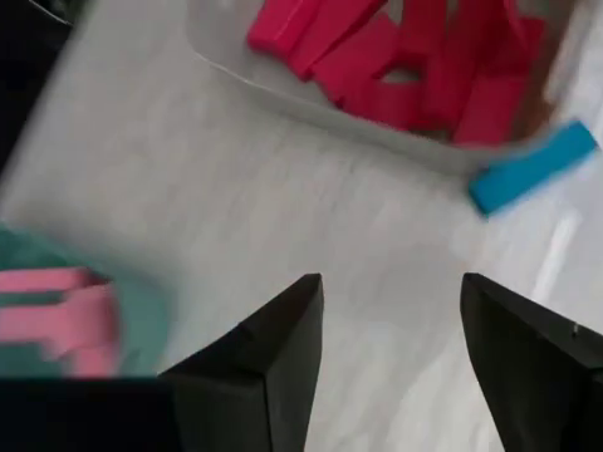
Query: Determine how far the end effector tips are from the blue block. A rough figure will do.
Result: From the fingertips, the distance to the blue block comes to 7 in.
